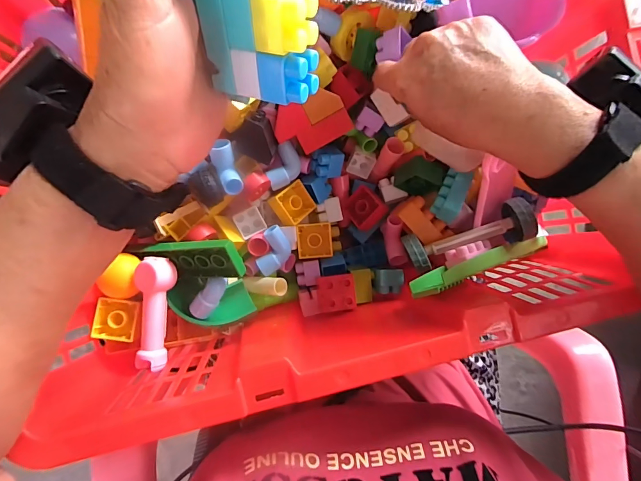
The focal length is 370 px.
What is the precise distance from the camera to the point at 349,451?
0.275 metres

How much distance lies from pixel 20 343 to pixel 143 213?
0.086 meters

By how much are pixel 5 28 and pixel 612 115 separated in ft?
1.373

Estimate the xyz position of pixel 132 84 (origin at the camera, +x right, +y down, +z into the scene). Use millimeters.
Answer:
(-77, -64, 151)

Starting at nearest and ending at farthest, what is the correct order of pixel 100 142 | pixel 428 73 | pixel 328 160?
pixel 100 142
pixel 428 73
pixel 328 160

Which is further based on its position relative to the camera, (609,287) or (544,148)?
(609,287)

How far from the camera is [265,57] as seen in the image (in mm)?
176

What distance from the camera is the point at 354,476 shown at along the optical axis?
259 mm

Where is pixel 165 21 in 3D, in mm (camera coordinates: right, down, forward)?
(-62, -88, 148)

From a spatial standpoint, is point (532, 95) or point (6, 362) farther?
point (532, 95)

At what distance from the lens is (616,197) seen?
0.218 m

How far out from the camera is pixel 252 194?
0.316 meters

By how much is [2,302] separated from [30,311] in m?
0.012

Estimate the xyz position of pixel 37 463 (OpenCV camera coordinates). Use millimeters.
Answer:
(-168, 132, 219)

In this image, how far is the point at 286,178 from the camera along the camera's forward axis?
0.332m

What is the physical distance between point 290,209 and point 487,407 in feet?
1.102

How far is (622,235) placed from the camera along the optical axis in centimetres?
22.8

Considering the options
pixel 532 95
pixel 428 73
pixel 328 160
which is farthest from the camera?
pixel 328 160

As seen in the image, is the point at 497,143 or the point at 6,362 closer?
the point at 6,362

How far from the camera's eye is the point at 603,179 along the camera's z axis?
213mm

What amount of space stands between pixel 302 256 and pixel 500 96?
8.04 inches

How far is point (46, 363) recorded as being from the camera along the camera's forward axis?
0.202 metres
